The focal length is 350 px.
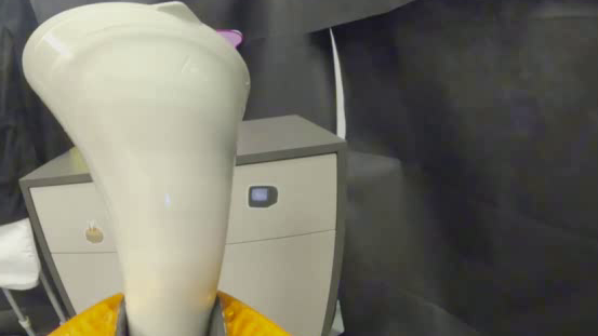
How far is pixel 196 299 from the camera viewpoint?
119 millimetres

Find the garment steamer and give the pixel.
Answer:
(149,173)

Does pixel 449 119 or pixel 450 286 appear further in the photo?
pixel 450 286

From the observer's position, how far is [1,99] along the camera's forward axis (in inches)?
18.33

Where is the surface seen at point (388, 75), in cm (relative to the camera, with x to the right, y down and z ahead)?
(25.2, -27.0, 89.5)

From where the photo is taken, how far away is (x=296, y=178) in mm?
550

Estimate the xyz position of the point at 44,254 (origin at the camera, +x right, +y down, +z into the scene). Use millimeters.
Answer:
(-431, 184, 488)

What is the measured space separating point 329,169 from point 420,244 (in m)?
0.57

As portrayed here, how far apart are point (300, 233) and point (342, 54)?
2.293 ft

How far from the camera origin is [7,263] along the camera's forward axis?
1.649 ft

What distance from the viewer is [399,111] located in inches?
35.79

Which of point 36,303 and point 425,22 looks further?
point 36,303

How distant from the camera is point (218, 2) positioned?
0.98 meters

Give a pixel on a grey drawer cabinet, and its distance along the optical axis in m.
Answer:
(288, 214), 0.567 m

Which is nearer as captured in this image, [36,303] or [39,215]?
[39,215]

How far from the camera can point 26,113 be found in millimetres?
514

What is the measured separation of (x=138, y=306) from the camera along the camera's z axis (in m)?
0.11

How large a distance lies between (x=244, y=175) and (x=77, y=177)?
264 millimetres

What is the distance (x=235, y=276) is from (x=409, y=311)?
669mm
